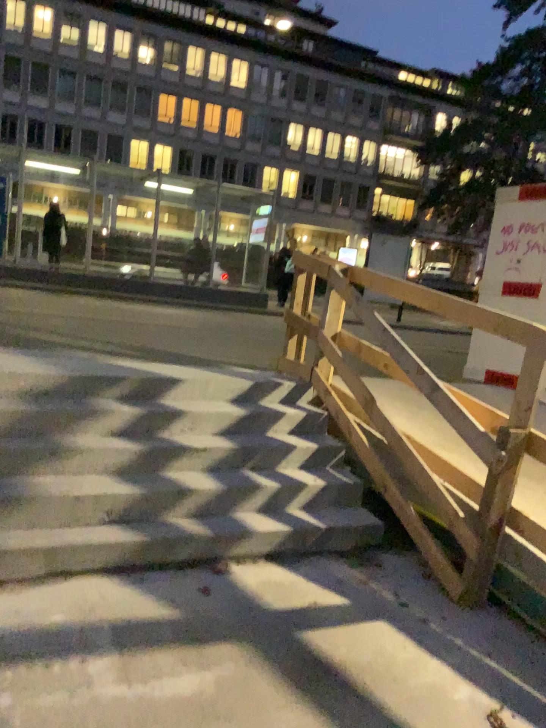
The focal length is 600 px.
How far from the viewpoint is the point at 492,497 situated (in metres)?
3.11

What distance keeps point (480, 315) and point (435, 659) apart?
1.80m

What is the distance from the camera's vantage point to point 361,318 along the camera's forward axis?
4.25m

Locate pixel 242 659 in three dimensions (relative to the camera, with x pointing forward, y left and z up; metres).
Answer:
(2.63, 0.13, -1.33)

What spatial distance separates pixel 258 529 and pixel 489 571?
130 cm

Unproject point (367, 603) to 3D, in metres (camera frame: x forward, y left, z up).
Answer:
(3.22, -0.51, -1.32)

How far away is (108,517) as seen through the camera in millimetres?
3342

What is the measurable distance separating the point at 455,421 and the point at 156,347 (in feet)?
8.14

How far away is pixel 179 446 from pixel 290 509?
2.74 feet

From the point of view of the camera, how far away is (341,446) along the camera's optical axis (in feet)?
14.7

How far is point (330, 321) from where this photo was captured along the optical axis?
15.5ft

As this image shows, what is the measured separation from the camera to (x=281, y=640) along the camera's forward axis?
9.25 feet

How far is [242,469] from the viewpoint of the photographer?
13.0ft

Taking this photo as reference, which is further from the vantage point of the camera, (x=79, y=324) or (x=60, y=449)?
(x=79, y=324)

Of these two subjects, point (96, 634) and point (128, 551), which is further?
point (128, 551)

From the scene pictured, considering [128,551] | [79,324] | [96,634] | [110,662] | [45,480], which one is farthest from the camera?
[79,324]

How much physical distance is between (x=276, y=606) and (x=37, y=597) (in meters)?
1.17

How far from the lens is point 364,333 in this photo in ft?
13.7

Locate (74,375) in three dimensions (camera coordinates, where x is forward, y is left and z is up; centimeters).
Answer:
(412, 136, -13)

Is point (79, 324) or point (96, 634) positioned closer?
point (96, 634)

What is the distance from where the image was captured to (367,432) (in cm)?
428

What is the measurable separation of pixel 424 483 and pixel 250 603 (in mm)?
1302

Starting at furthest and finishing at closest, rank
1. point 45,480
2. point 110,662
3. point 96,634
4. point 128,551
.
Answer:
point 45,480 > point 128,551 > point 96,634 > point 110,662
